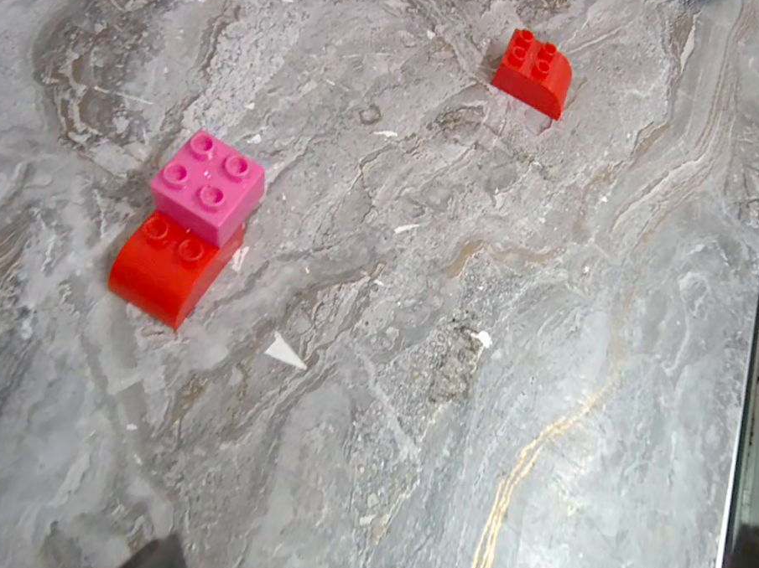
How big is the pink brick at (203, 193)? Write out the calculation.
Actual size: about 3.4 cm
Edges: (182, 225), (234, 149)
Apparent size = sqrt((234 - 182)^2 + (225 - 149)^2) = 92 px
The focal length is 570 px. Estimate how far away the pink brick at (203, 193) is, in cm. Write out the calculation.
Distance from the camera = focal length * actual size / apparent size = 570 * 3.4 / 92 = 21.1 cm
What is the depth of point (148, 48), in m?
0.28
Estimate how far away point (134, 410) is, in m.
0.22
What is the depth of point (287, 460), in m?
0.23
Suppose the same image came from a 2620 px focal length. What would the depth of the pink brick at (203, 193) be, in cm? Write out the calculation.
Distance from the camera = focal length * actual size / apparent size = 2620 * 3.4 / 92 = 96.8 cm
